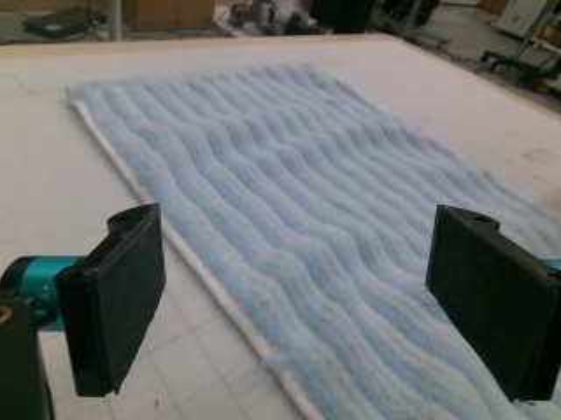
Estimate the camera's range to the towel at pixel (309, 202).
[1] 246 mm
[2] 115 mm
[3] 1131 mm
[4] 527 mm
1
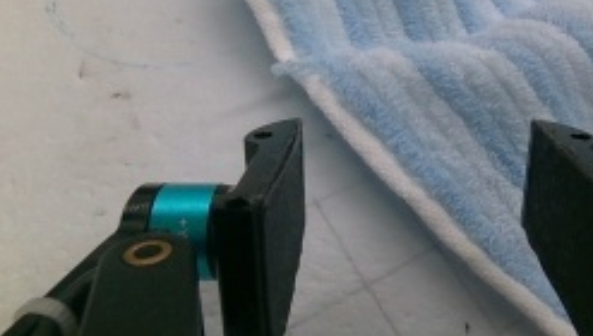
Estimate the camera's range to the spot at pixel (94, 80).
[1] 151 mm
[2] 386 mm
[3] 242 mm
1
